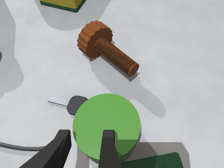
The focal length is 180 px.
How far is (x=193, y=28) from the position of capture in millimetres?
280

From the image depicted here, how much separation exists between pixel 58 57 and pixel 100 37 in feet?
0.24

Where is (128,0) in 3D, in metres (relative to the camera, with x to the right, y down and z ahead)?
(0.029, -0.152, 0.323)

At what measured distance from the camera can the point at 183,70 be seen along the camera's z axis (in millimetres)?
240

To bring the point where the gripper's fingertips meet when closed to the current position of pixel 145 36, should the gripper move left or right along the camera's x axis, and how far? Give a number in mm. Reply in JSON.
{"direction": "right", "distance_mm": 72}

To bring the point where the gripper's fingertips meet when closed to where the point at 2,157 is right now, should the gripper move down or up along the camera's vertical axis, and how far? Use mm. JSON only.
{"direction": "down", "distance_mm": 33}

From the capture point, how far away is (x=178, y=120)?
205 millimetres

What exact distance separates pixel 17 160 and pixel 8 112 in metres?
0.06

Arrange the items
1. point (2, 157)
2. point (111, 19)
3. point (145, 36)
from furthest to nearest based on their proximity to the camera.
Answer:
1. point (111, 19)
2. point (145, 36)
3. point (2, 157)

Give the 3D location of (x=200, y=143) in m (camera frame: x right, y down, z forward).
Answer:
(0.096, 0.064, 0.191)

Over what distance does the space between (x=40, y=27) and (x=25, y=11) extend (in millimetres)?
55

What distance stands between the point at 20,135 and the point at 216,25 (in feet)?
1.05

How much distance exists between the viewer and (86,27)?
0.737 feet

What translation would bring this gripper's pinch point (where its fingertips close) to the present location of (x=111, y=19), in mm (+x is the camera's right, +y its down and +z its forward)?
(20, -152, 148)

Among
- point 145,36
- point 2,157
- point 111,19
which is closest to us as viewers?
point 2,157

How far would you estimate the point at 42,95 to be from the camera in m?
0.23

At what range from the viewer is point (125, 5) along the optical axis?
0.32 meters

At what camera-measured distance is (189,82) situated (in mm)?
230

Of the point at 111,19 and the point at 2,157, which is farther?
the point at 111,19

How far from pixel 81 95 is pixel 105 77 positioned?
3.9 cm

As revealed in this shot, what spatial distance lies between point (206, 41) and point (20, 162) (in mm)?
289

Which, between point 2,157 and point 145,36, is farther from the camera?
point 145,36

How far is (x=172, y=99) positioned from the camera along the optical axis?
0.22 metres

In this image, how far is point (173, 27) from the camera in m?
0.28

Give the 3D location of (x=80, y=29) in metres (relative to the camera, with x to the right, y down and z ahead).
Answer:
(-0.051, -0.087, 0.289)
